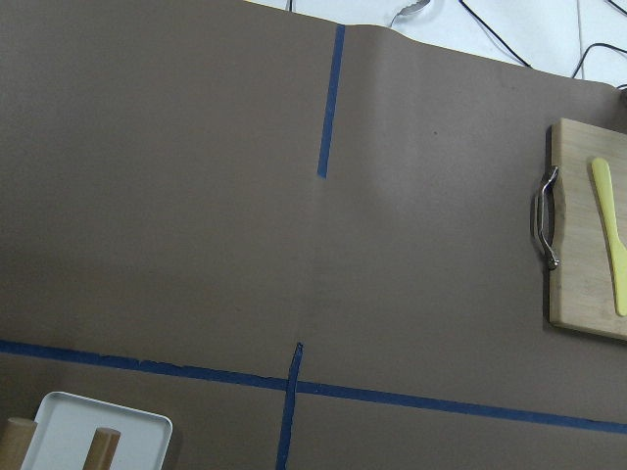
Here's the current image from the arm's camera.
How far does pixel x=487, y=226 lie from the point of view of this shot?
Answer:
48.2 centimeters
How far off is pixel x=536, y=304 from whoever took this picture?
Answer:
46.7 centimeters
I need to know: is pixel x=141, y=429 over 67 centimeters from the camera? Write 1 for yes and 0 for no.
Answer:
0
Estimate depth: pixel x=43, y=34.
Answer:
45.6 centimeters
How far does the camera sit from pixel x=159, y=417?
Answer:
37.9 centimeters
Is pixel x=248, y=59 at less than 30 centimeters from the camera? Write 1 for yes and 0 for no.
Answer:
0
